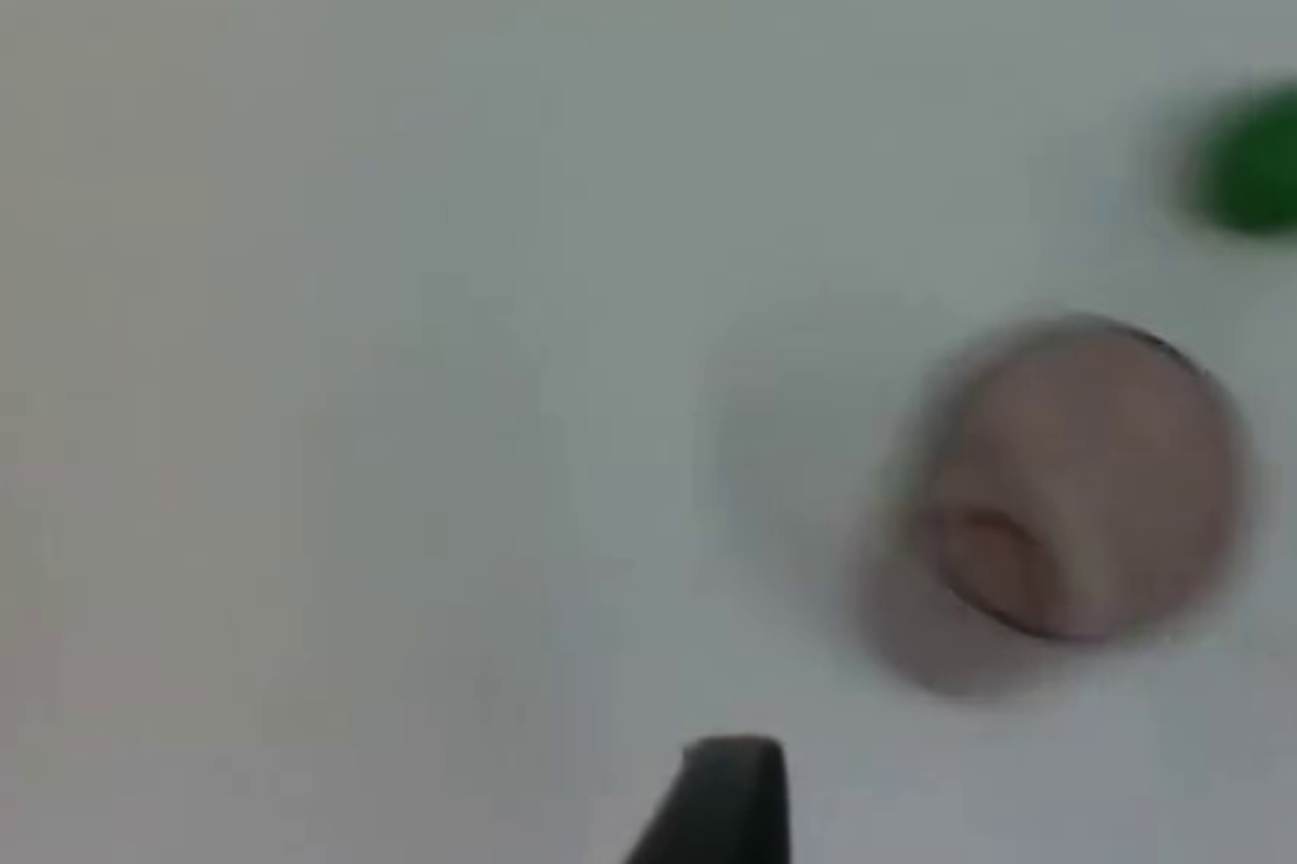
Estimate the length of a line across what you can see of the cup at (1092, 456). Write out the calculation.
Actual span: about 6.7 cm
Edge pixels: (1025, 633), (1141, 331)
Apparent span = sqrt((1141 - 1025)^2 + (633 - 331)^2) = 324 px
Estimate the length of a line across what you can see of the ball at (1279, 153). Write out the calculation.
Actual span: about 4.1 cm
Edge pixels: (1279, 84), (1279, 239)
Apparent span = 239 - 84 = 155 px
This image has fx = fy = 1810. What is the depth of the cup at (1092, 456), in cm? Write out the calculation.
Distance = focal length * actual span / apparent span = 1810 * 6.7 / 324 = 37.4 cm
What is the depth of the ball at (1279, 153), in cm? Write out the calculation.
Distance = focal length * actual span / apparent span = 1810 * 4.1 / 155 = 47.9 cm
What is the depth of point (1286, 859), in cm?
43.2
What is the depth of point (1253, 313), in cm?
49.2
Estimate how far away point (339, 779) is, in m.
0.407
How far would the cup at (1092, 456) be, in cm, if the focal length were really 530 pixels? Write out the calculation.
Distance = focal length * actual span / apparent span = 530 * 6.7 / 324 = 11.0 cm
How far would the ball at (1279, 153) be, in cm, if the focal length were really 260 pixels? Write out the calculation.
Distance = focal length * actual span / apparent span = 260 * 4.1 / 155 = 6.9 cm
